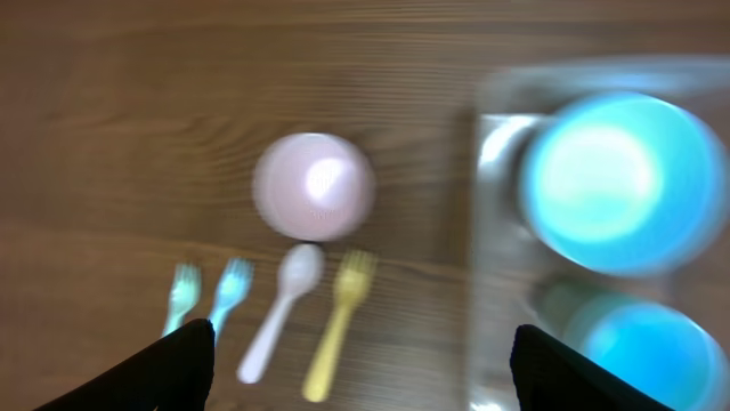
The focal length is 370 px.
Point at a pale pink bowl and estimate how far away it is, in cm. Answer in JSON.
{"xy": [313, 176], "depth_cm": 26.4}
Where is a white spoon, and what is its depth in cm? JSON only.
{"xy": [302, 264], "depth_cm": 34.8}
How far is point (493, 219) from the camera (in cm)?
32.8
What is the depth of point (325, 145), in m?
0.26
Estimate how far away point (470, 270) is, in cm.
33.5
